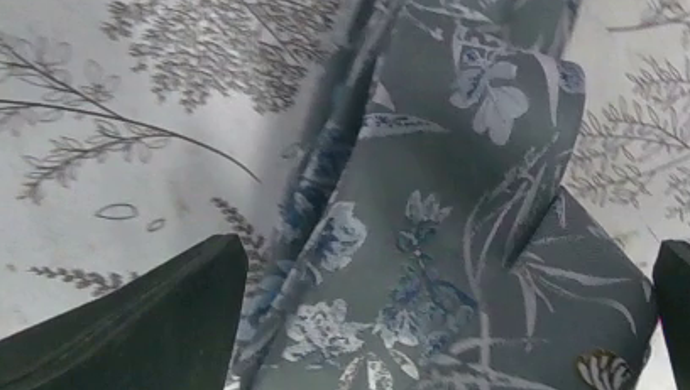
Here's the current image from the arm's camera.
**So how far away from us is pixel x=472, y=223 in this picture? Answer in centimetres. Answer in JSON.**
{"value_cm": 16}

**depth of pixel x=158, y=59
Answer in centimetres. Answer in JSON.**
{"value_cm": 18}

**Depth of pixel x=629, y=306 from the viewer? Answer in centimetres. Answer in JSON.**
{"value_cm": 13}

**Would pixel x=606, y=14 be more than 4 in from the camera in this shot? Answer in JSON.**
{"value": true}

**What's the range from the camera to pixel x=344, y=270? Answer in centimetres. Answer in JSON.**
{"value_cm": 15}

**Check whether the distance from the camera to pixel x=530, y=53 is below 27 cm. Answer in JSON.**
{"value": true}

